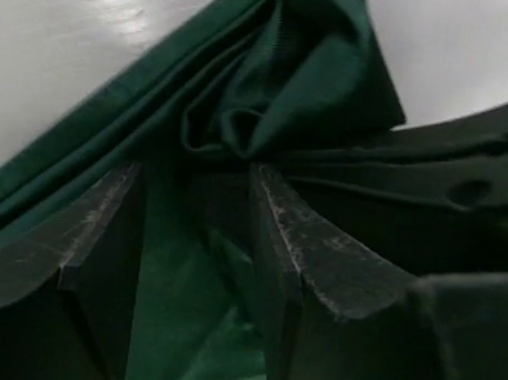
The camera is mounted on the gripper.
> How far would the fingers have to move in a straight line to touch the fabric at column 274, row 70? Use meters.
0.038 metres.
